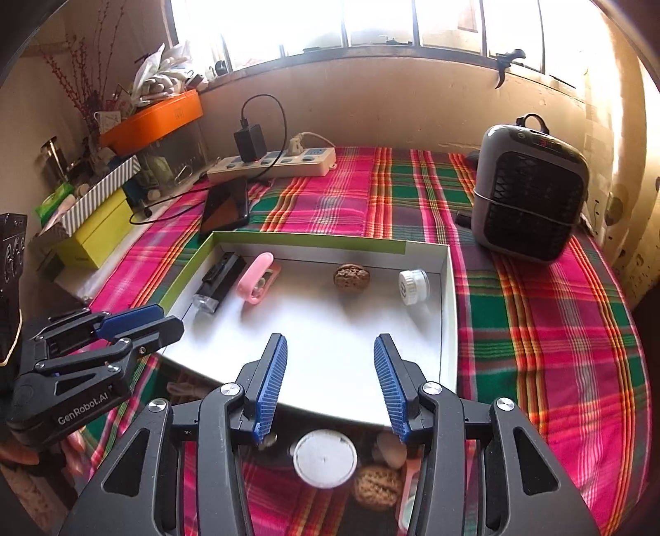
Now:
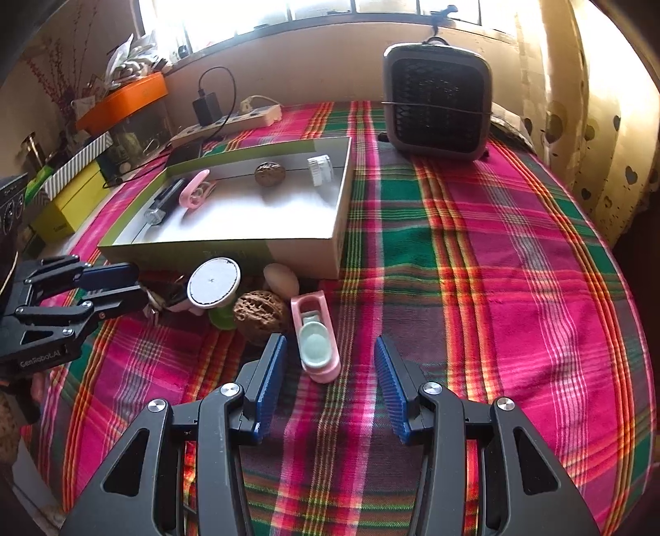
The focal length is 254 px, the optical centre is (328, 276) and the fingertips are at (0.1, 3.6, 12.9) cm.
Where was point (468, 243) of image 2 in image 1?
[543, 383]
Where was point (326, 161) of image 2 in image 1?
[423, 277]
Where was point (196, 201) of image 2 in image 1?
[258, 294]
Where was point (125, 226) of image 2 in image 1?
[169, 308]
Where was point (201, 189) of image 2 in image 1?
[264, 279]
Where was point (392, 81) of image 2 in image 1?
[494, 175]
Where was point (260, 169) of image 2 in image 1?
[344, 274]
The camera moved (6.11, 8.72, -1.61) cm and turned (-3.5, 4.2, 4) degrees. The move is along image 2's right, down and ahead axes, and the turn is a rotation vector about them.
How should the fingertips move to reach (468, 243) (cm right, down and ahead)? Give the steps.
In image 1: (543, 383)
Lens distortion: too large to triangulate
Depth ≈ 16.2 cm
Right of the camera ≈ 10.1 cm
Down from the camera ≈ -2.4 cm
From the fingertips = (right, down, depth) − fingertips = (10.1, -2.4, 16.2) − (0.1, 3.6, 12.9) = (10.0, -6.0, 3.3) cm
Would closing now pinch that exact spot? no
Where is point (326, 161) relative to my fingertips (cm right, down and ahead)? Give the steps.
In image 1: (423, 277)
Lens distortion: too large to triangulate
Depth ≈ 20.6 cm
Right of the camera ≈ -0.1 cm
Down from the camera ≈ -10.1 cm
From the fingertips = (right, down, depth) − fingertips = (-0.1, -10.1, 20.6) − (0.1, 3.6, 12.9) = (-0.2, -13.7, 7.7) cm
Would closing now pinch that exact spot? no
